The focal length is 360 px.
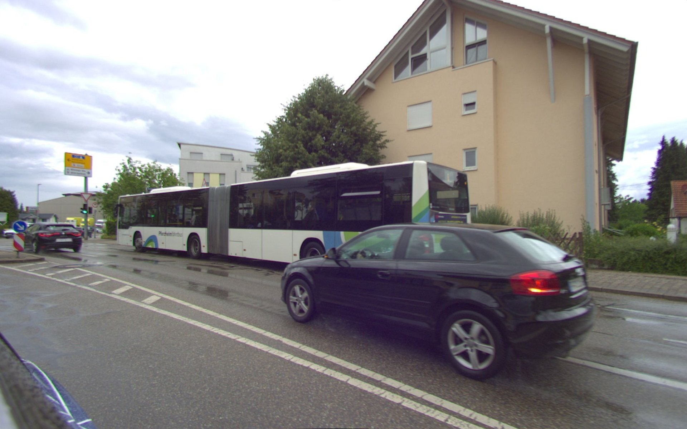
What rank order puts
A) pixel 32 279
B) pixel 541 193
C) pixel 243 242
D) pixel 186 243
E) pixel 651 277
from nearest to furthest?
pixel 651 277 < pixel 32 279 < pixel 243 242 < pixel 186 243 < pixel 541 193

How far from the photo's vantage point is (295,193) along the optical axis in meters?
13.2

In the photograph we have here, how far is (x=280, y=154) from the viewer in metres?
18.0

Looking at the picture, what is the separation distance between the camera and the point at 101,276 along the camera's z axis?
946 centimetres

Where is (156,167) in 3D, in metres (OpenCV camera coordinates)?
(-16.56, -4.10, 32.49)

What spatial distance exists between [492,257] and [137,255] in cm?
1644

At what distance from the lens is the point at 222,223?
504 inches

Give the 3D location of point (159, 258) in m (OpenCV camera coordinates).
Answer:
(-7.50, 1.85, 14.97)

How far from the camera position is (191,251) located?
14.0m

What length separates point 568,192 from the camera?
1568 centimetres

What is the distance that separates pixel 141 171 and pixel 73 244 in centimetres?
1510

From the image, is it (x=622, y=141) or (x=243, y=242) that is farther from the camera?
(x=622, y=141)

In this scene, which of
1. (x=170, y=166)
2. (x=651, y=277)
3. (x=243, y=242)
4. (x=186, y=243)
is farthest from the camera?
(x=170, y=166)

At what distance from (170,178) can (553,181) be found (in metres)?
29.1

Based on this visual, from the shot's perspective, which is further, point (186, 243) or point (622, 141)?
point (622, 141)

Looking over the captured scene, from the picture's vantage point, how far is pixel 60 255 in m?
16.0

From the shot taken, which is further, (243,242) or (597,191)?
(597,191)

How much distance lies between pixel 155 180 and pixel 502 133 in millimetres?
27044

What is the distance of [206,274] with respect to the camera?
13744 millimetres

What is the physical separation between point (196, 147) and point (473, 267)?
51.1 m

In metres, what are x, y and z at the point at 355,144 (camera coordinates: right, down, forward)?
(0.89, -3.31, 17.79)

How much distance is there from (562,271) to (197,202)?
46.7ft

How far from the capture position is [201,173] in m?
48.0
